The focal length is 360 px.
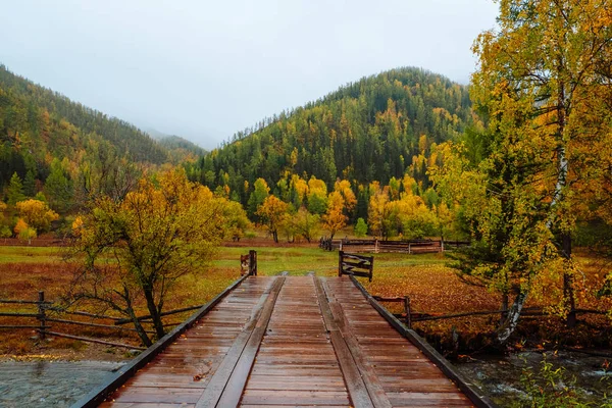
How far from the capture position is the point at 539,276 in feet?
37.1

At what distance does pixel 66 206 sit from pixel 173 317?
1007 centimetres

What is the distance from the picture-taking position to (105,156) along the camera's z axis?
14.1 meters

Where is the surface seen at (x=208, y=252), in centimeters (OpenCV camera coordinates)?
(-444, 221, 1642)

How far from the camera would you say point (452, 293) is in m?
23.7

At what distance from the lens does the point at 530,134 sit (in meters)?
12.2

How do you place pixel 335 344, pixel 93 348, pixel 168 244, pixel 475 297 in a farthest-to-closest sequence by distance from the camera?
1. pixel 475 297
2. pixel 93 348
3. pixel 168 244
4. pixel 335 344

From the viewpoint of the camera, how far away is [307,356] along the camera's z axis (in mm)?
7359

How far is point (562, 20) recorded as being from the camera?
1263 cm

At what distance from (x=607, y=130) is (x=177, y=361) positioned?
13.8m

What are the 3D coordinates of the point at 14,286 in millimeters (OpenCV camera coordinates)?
(-23022, 6491, 28469)

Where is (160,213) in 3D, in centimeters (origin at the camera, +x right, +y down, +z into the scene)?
(-590, 39, 1462)

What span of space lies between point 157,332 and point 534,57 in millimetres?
18178

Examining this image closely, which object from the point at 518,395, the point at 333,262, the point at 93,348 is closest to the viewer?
the point at 518,395

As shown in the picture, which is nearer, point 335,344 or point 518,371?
point 335,344

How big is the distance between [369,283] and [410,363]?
1993 centimetres

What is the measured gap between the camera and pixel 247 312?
1101 cm

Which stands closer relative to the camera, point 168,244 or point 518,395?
point 518,395

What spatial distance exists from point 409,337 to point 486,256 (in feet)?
33.9

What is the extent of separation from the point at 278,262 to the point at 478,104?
3174 centimetres

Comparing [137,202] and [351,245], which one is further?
[351,245]

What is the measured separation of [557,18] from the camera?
12523 mm

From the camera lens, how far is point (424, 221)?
69375mm
